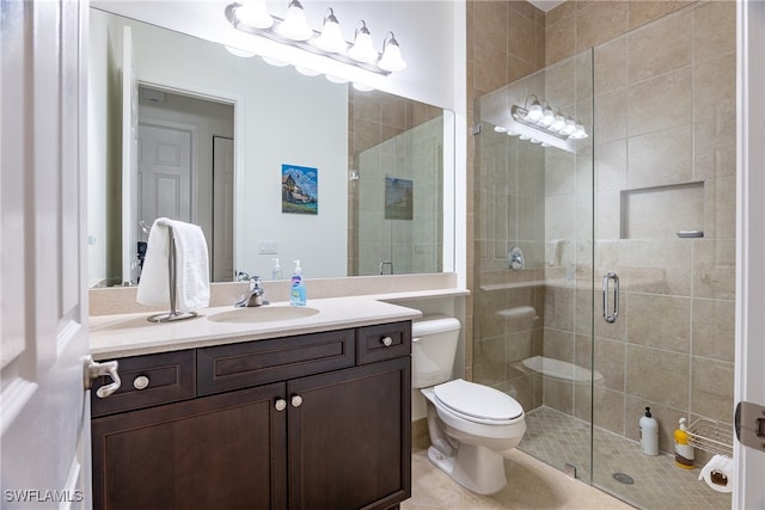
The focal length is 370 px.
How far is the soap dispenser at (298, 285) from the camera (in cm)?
167.6
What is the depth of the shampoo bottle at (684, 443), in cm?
186.7
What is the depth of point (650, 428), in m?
1.995
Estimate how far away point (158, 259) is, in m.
1.263
